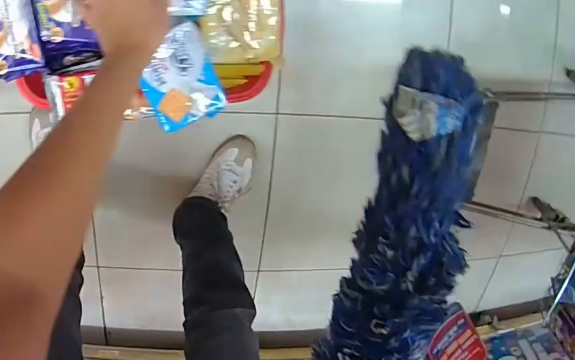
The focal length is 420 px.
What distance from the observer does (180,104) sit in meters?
0.466

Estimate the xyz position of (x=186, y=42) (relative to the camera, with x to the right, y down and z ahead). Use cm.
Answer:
(-10.6, -15.1, 43.9)

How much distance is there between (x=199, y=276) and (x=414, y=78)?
1.571ft

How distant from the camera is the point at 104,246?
0.903 metres

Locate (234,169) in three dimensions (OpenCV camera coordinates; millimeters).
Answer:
(-107, -21, 847)

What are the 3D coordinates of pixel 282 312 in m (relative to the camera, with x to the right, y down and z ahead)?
(0.000, 0.354, 1.119)

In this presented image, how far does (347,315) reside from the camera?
43.5cm

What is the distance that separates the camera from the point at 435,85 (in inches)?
14.36

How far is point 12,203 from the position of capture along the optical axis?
225mm

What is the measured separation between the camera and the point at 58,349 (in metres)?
0.392

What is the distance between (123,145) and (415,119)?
2.159ft

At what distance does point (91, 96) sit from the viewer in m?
0.302

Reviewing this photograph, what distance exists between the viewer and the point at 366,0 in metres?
0.803

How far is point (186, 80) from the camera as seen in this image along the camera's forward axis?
0.454 metres

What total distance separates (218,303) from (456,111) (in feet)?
1.410
